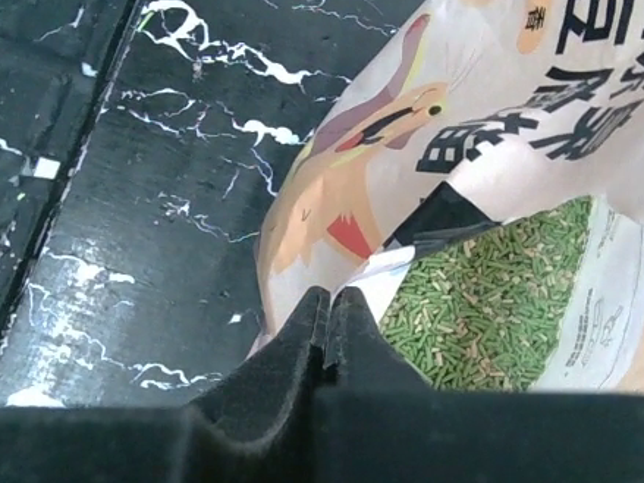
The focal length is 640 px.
What depth would a depth sensor at the camera report for point (280, 171)?
Answer: Estimated at 0.33 meters.
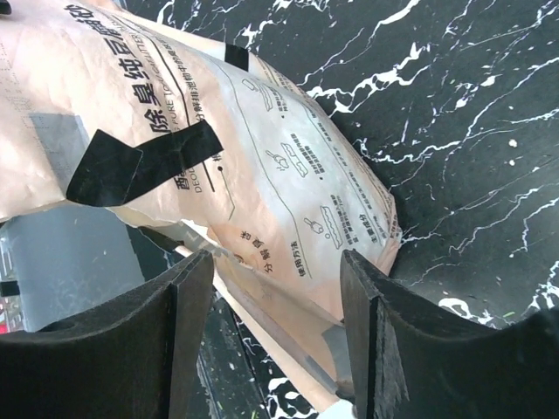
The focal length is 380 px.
What depth would a depth sensor at the camera report for point (119, 236)?
Answer: Estimated at 0.53 meters.
